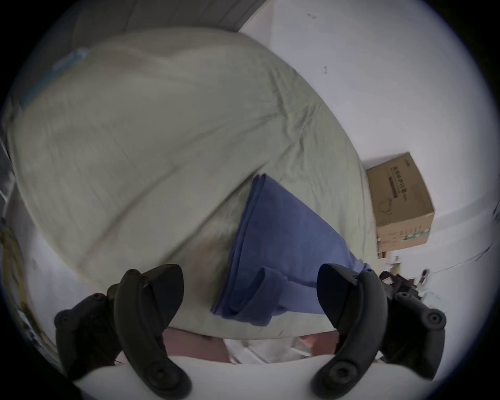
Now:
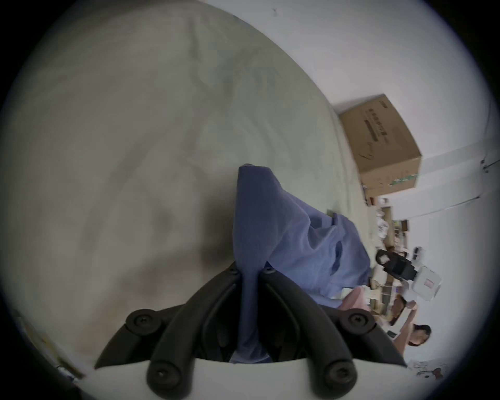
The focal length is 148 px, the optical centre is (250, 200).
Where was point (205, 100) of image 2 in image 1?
[292, 149]
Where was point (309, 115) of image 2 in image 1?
[345, 170]
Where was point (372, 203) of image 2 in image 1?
[383, 256]
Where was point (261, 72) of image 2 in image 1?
[317, 130]
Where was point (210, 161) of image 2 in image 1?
[296, 192]
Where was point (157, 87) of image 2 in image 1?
[267, 129]
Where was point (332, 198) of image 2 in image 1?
[354, 241]
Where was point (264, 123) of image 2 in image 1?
[321, 173]
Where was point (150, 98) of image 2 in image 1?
[264, 136]
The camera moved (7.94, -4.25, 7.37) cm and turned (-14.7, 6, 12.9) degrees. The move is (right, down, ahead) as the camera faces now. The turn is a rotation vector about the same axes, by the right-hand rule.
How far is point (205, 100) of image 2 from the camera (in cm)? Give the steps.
Same point in image 1: (292, 149)
Lens distortion: too large to triangulate
Depth: about 15.6 cm
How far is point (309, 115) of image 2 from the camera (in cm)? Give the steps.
Same point in image 1: (345, 170)
Lens distortion: too large to triangulate
Depth: about 38.9 cm
